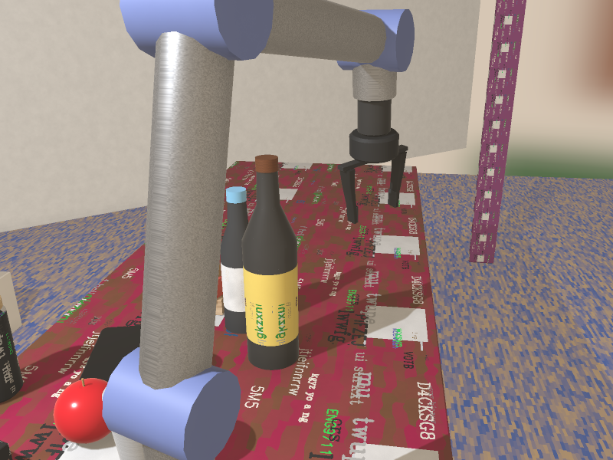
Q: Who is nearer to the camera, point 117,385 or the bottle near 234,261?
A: Point 117,385, it seems.
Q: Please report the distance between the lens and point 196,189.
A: Estimated at 39.2 cm.
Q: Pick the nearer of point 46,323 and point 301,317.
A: Pretty sure it's point 301,317.
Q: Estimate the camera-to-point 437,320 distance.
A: That's 253.6 cm.
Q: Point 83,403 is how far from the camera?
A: It's 62.4 cm away.
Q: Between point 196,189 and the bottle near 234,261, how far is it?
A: It's about 44.6 cm.
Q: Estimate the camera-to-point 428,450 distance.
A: Maybe 63.8 cm.
